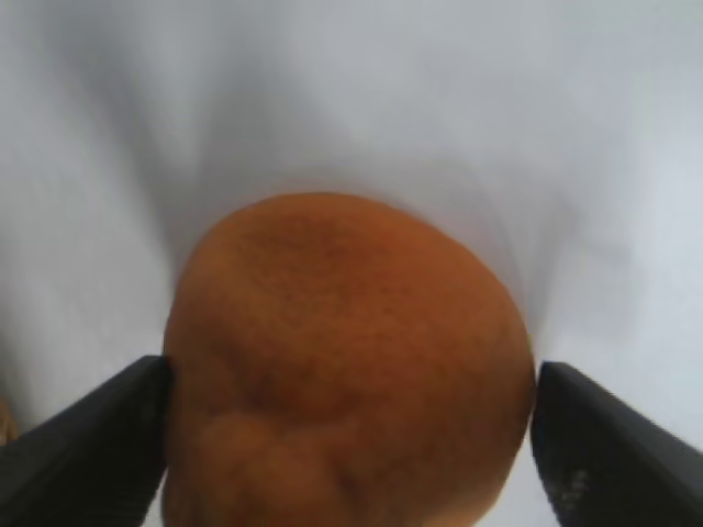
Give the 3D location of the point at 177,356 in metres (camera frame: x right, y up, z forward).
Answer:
(-0.035, -0.019, 0.107)

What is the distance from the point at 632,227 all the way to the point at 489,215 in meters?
0.027

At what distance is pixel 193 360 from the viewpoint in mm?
102

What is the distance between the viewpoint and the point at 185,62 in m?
0.117

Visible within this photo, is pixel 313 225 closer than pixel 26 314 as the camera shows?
Yes

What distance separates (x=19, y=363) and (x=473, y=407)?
0.406 ft

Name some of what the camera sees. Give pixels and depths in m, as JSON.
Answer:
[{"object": "orange", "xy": [346, 362], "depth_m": 0.092}]

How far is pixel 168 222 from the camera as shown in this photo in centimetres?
13.2

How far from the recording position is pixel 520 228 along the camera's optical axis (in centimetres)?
11.7

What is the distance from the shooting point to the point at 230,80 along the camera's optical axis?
116 mm

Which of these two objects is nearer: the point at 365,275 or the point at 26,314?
the point at 365,275

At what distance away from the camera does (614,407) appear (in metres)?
0.097

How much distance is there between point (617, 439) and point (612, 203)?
45 millimetres

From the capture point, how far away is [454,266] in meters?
0.108

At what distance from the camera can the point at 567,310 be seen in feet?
0.395

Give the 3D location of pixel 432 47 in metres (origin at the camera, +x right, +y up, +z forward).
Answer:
(0.014, 0.039, 0.104)
